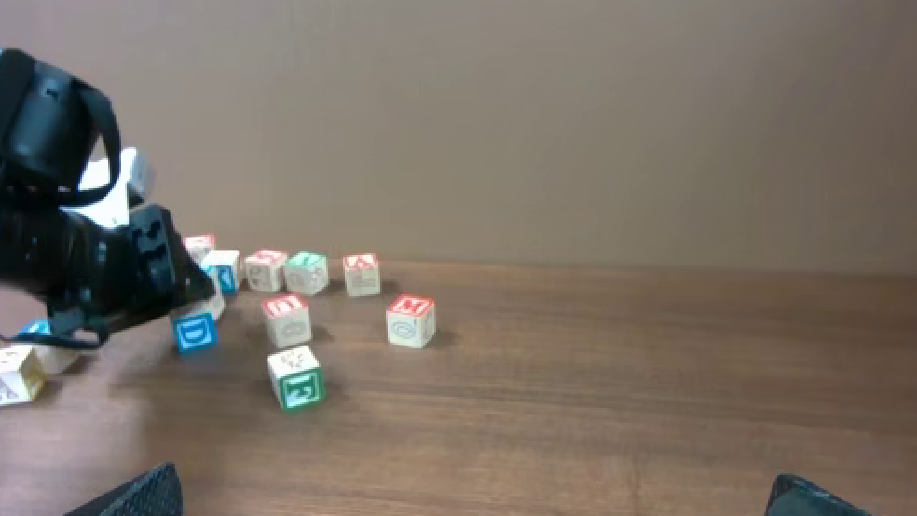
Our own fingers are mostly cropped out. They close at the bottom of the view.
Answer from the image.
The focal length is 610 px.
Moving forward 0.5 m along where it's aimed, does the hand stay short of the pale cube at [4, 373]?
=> Nope.
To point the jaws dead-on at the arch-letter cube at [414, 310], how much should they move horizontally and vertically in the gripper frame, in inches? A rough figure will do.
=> Left: 2 in; down: 6 in.
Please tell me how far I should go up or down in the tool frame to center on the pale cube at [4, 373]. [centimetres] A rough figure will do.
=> Down: 15 cm.
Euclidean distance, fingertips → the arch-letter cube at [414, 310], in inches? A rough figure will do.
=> 15 in.
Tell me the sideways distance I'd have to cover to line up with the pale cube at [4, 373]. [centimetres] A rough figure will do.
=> Left: 32 cm.
